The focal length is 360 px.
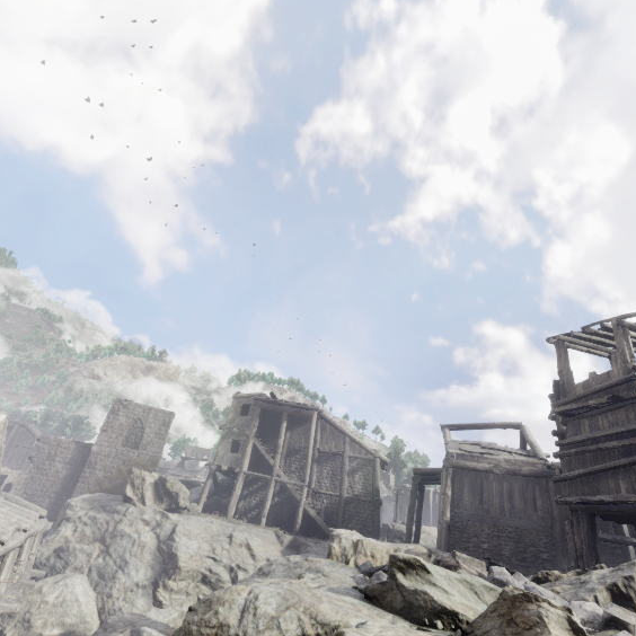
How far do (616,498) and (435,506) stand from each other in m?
62.7

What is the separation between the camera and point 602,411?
1216 cm

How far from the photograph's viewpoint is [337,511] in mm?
26342

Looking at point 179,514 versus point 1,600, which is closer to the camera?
point 1,600

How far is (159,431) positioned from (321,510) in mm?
19812

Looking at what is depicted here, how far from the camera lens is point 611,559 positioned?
16.6m

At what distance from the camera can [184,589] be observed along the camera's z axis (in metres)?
17.7

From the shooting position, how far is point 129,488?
2170 centimetres

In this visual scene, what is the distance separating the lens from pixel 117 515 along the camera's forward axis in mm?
20751

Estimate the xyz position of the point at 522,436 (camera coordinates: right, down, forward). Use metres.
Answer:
(13.38, 7.87, 24.38)

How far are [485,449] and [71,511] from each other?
995 inches

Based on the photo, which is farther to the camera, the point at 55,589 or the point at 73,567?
the point at 73,567

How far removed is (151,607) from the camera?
55.1ft

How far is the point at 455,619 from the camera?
4.49 m

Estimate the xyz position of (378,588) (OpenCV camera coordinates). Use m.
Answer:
(0.81, 3.72, 5.04)

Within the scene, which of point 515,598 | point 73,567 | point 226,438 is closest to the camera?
point 515,598

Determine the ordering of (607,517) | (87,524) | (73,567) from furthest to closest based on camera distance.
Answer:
(87,524) → (73,567) → (607,517)

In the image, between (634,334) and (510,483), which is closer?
(634,334)

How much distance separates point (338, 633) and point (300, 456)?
2649 cm

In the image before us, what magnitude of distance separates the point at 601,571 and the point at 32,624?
2107 cm

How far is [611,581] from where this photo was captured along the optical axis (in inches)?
277

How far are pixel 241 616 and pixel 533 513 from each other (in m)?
19.2

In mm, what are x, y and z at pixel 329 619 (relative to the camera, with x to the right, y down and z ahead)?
(116, 3303, 3996)
